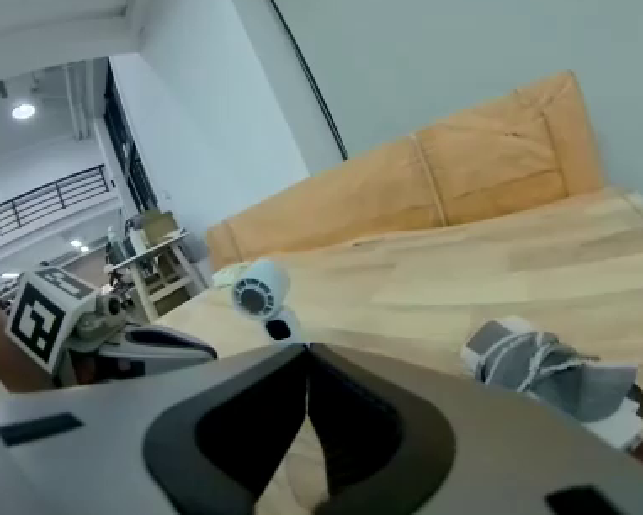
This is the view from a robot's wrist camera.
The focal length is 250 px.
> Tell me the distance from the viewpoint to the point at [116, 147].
It's roughly 4.225 metres from the lens.
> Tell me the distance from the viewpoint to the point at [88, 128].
It's roughly 4.201 metres from the lens.
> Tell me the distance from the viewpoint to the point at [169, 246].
It's roughly 1.794 metres from the lens.
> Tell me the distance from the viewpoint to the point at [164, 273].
It's roughly 2.340 metres from the lens.
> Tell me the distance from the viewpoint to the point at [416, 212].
It's roughly 0.709 metres from the lens.
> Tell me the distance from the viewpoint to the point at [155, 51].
It's roughly 1.281 metres from the lens.
